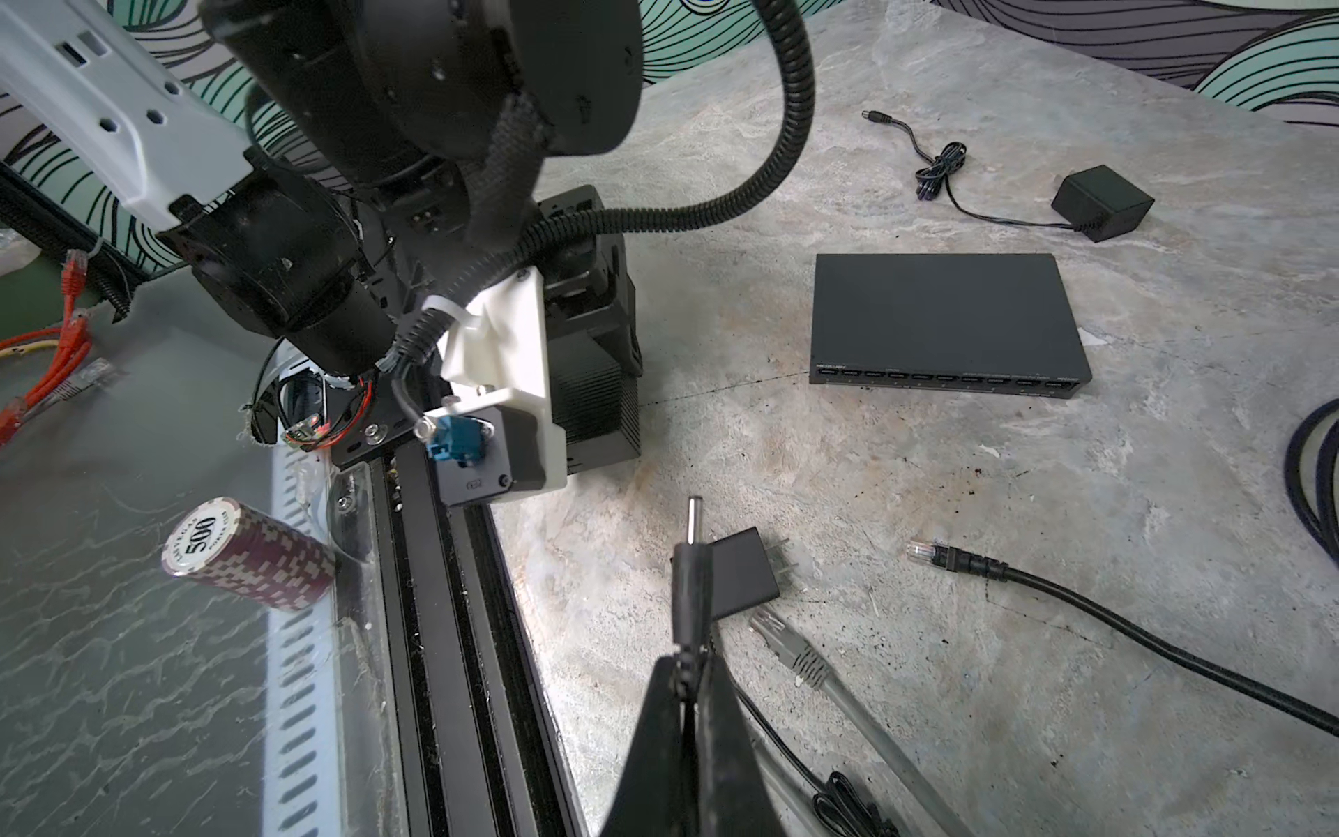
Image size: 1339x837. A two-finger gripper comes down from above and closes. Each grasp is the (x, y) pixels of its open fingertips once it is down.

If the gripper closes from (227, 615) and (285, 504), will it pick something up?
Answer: Yes

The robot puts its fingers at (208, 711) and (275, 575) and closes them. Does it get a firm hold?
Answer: No

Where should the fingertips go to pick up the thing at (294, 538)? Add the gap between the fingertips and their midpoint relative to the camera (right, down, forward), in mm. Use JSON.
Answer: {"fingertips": [[211, 613], [293, 503]], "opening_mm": 61, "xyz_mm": [-250, 77, 270]}

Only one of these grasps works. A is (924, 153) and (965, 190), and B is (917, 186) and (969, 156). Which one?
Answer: A

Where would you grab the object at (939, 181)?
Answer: [[916, 163], [965, 189]]

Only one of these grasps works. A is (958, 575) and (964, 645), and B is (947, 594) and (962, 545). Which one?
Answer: B

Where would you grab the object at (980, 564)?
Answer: [[1027, 558], [1029, 626]]

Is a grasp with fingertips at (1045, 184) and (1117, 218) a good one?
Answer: No

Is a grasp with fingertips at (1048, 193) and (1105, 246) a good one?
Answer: Yes

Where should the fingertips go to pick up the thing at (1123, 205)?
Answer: [[1038, 200], [1154, 233]]

